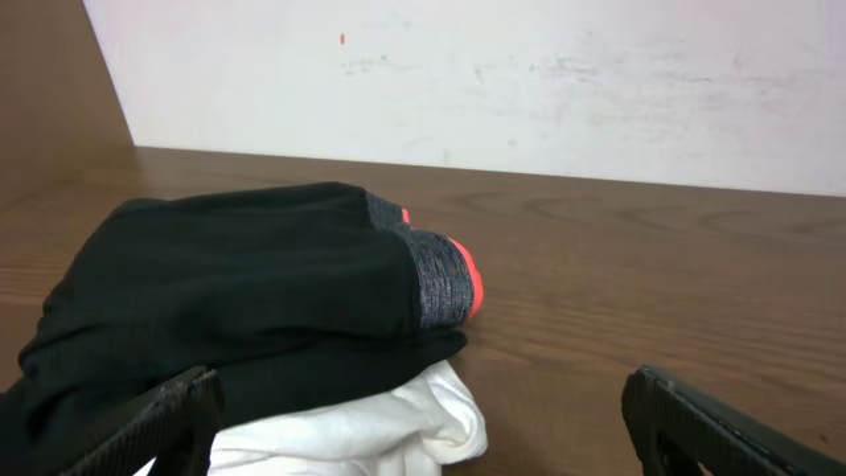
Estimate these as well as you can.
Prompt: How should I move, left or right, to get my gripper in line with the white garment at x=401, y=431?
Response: left

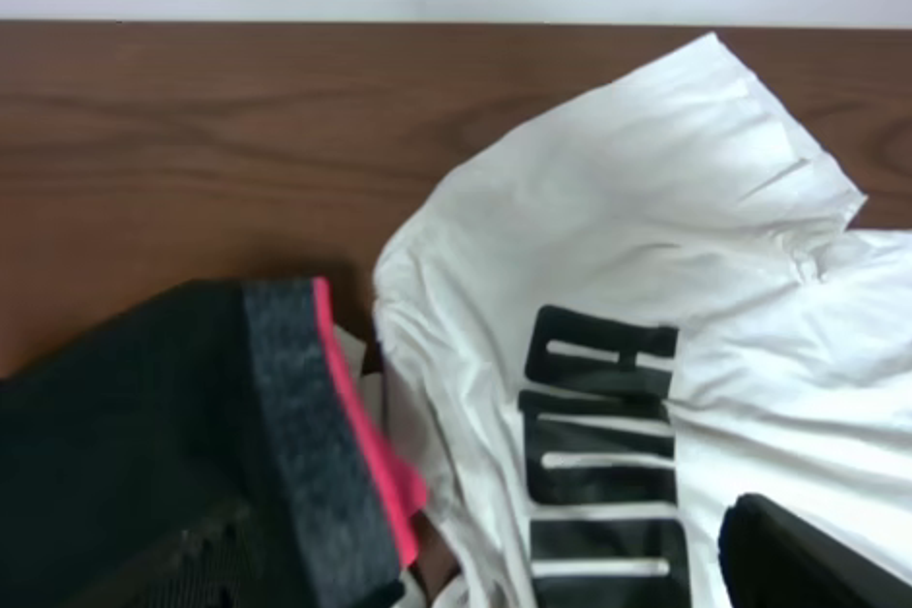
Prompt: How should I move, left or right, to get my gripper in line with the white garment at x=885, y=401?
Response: right

